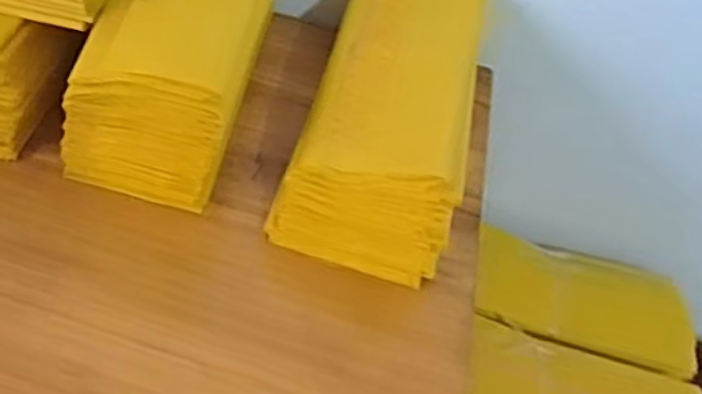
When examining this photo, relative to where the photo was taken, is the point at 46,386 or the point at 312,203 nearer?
the point at 46,386

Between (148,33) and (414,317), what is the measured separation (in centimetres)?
29.8

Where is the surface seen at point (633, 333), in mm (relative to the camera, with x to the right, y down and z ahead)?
(296, 147, 973)

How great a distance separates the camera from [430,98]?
65.9 centimetres

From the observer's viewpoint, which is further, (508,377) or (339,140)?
(508,377)

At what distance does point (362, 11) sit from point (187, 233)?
0.272 metres

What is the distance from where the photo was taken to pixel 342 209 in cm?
62.5

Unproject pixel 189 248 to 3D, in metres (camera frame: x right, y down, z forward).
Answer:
(-0.133, 0.042, 0.632)

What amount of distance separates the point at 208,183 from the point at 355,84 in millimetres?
148

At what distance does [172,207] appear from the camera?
2.137 feet

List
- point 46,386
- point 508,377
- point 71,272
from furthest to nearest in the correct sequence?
point 508,377 > point 71,272 > point 46,386

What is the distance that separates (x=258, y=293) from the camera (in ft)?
2.030

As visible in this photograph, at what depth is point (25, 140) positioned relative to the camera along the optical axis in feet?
2.125

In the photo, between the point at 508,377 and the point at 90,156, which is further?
the point at 508,377

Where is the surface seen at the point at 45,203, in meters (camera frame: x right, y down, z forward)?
(-0.254, 0.007, 0.619)

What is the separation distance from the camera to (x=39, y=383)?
1.695 ft

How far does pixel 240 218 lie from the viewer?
0.664 metres

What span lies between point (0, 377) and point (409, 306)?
31.1 centimetres

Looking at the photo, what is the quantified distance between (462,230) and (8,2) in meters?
0.424

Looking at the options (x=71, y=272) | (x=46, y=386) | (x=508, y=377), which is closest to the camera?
(x=46, y=386)

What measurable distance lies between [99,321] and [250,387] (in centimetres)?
12.0

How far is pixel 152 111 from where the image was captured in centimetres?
58.0

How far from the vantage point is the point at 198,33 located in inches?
23.15
